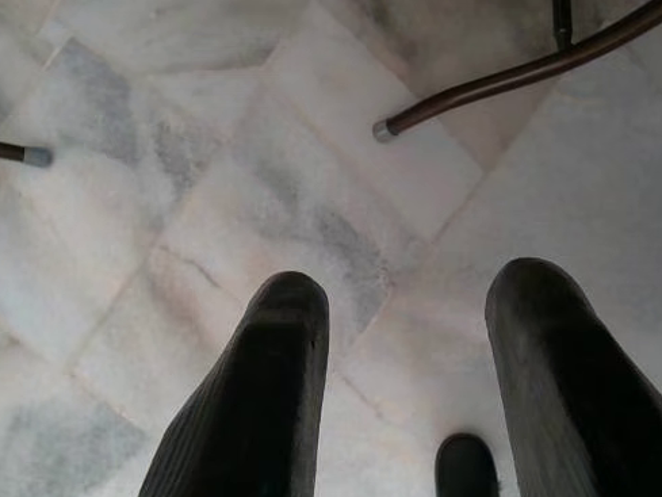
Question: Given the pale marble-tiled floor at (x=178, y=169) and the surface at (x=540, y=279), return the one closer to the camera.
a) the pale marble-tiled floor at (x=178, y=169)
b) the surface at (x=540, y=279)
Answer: b)

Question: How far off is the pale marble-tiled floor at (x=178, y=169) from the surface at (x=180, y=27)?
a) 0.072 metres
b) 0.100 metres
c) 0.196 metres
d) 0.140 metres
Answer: c)

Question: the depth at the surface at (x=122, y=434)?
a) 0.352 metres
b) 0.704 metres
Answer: b)

